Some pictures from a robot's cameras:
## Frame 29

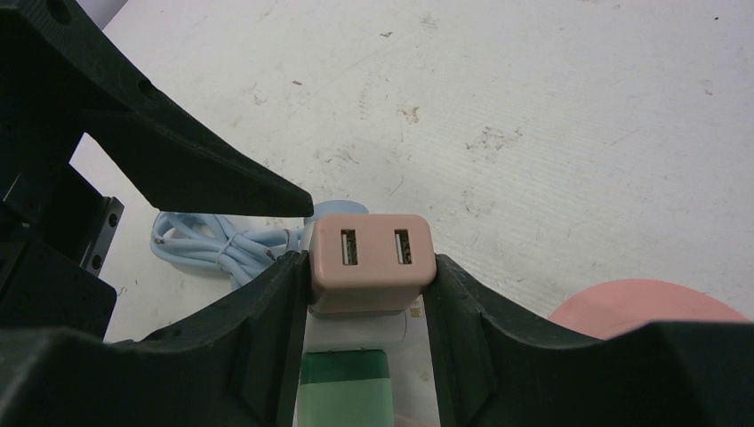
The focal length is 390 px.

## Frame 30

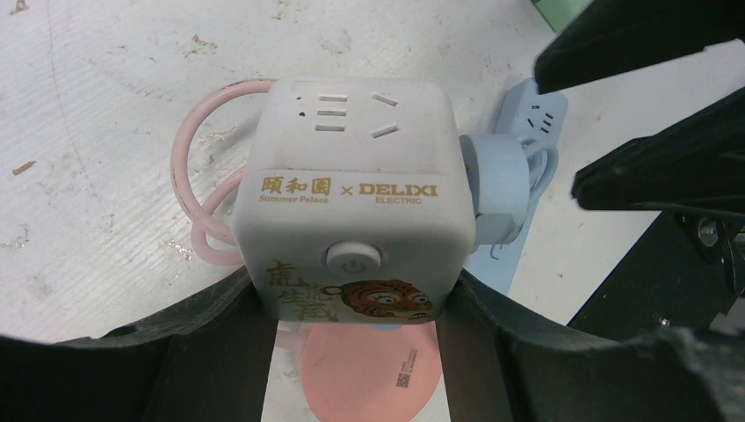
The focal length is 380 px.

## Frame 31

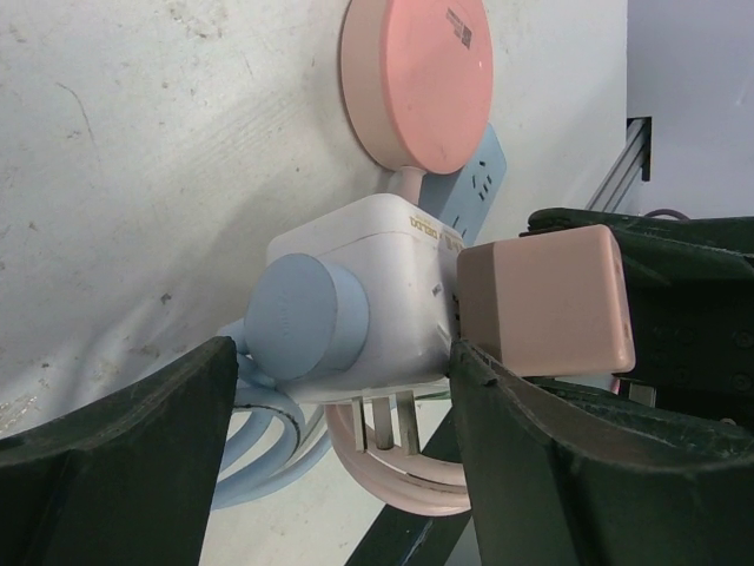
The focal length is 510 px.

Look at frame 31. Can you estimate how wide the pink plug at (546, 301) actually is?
Measured across, the pink plug at (546, 301) comes to 4.4 cm.
